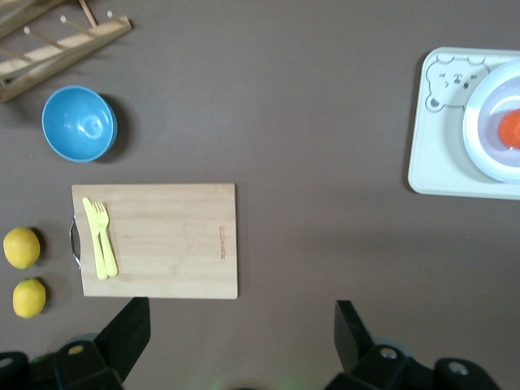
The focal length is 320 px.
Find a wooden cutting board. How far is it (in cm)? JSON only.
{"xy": [172, 231], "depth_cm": 63.2}
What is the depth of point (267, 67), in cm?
58.9
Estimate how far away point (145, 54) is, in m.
0.59
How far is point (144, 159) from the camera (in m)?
0.62
